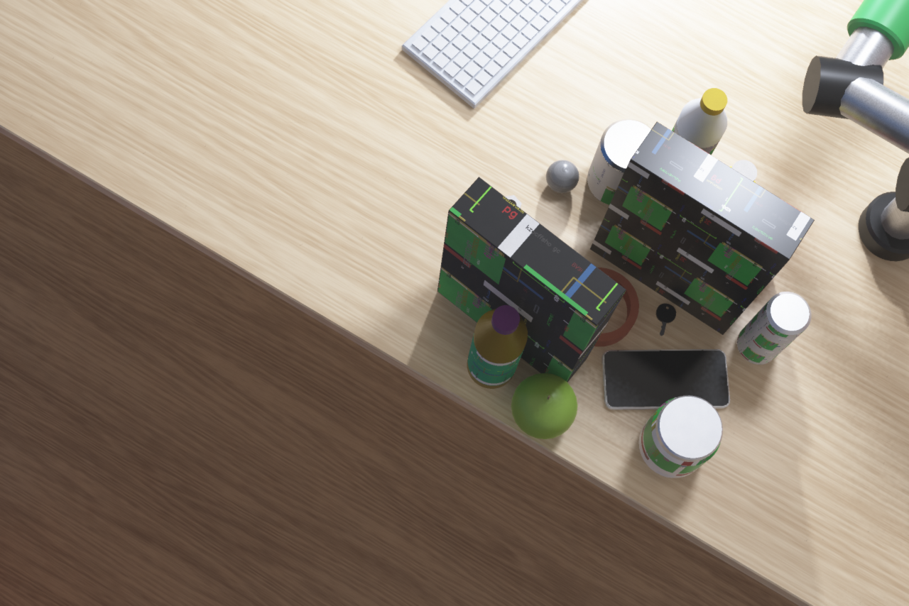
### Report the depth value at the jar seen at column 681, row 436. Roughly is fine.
It's roughly 1.4 m from the lens.

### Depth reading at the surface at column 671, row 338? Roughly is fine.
1.6 m from the camera.

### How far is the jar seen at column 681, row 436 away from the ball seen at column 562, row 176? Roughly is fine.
About 0.4 m.

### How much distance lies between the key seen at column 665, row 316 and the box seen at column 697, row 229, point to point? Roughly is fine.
Estimated: 0.2 m.

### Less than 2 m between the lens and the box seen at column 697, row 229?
yes

